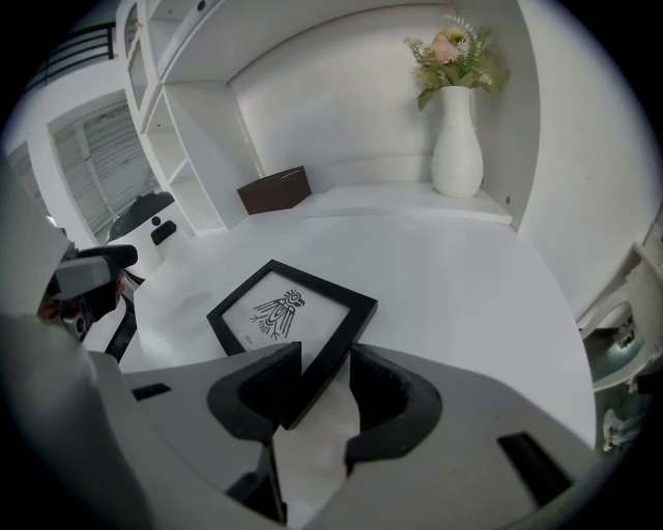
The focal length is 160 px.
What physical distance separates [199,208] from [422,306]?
0.823m

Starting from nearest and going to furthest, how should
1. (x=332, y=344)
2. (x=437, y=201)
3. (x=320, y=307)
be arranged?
1. (x=332, y=344)
2. (x=320, y=307)
3. (x=437, y=201)

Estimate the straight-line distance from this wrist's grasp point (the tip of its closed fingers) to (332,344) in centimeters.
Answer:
2.1

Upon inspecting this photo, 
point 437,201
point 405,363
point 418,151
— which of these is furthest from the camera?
point 418,151

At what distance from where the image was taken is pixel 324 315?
138mm

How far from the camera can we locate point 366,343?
12.5 cm

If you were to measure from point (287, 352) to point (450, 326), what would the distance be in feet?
0.432

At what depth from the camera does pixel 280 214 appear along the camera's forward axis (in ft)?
1.350

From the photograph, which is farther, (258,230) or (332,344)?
(258,230)

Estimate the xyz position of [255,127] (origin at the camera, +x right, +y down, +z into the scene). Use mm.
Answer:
(-255, -484, 409)

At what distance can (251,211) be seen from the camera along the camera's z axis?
1.618ft

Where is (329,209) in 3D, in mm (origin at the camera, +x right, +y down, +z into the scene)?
(3, -116, 308)

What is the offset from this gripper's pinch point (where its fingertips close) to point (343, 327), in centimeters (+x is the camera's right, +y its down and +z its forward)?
(2.0, -0.1, 2.1)

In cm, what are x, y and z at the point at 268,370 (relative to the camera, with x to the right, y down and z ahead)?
(-3.1, 5.5, 7.0)

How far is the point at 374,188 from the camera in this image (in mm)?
355

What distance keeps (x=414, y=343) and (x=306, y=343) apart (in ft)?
0.296

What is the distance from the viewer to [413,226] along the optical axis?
22.4 cm

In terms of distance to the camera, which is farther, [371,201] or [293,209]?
[293,209]

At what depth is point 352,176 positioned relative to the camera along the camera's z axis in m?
0.419

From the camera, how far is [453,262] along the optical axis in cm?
15.5

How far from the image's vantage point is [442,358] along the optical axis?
93mm

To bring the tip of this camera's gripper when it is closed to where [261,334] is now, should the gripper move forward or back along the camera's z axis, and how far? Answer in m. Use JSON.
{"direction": "forward", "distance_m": 0.028}

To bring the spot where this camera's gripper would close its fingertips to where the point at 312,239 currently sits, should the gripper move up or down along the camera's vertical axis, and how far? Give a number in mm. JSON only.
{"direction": "up", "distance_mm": 99}

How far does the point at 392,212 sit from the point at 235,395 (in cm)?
29.9

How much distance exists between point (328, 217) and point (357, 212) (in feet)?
0.200

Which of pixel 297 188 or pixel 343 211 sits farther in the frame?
pixel 297 188

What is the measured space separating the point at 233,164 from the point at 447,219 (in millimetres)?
610
